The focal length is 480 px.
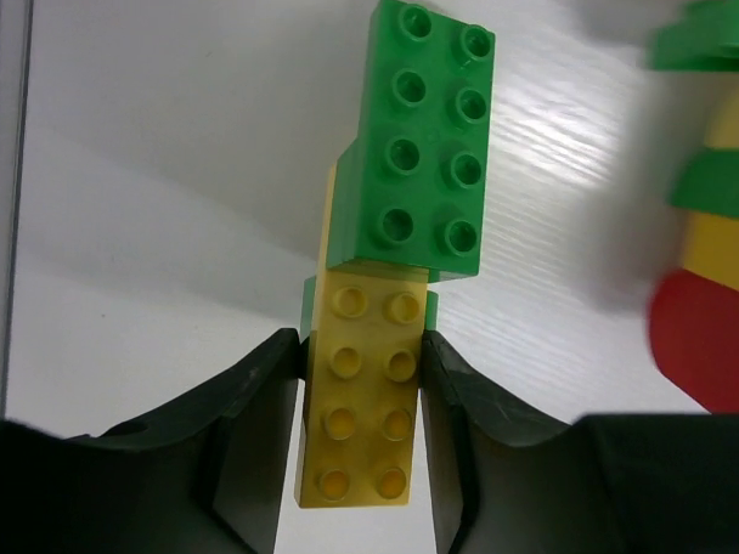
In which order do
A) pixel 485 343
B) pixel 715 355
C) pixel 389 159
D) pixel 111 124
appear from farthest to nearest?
pixel 485 343
pixel 111 124
pixel 715 355
pixel 389 159

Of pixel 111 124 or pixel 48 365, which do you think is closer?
pixel 111 124

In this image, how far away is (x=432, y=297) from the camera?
148 mm

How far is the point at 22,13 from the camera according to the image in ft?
0.487

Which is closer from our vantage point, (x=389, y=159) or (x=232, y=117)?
(x=389, y=159)

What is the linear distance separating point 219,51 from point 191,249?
0.070m

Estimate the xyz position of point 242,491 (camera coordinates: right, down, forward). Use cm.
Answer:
(-2.5, 4.2, 9.1)

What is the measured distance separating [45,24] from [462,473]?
0.565 ft

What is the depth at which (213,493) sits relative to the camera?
0.075m

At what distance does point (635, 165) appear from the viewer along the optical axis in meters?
0.158

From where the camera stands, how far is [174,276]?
184 mm

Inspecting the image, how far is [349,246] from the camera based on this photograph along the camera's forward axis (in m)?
0.113

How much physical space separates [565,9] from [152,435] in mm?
152

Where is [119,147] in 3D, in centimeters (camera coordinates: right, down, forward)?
(-8.5, -4.4, 16.2)

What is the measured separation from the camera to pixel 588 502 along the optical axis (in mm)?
39

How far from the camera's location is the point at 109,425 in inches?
8.79

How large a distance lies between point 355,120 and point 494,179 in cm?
5.1

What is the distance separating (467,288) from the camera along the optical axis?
18.2cm

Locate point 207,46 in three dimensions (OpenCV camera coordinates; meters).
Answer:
(-0.050, -0.071, 0.147)

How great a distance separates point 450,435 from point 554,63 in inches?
4.65

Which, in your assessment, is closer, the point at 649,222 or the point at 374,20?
the point at 374,20

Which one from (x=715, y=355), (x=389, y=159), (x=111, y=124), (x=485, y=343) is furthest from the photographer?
(x=485, y=343)

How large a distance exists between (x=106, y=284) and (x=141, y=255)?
0.071ft
